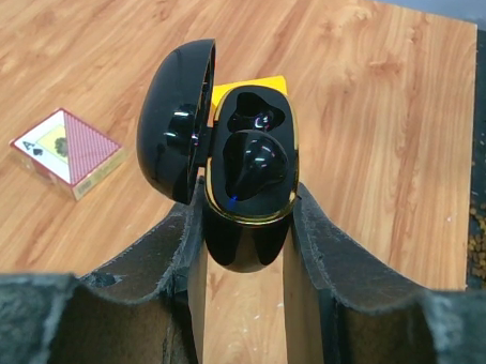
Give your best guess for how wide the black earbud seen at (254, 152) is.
1.5 centimetres.

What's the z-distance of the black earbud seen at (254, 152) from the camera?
10.7 centimetres.

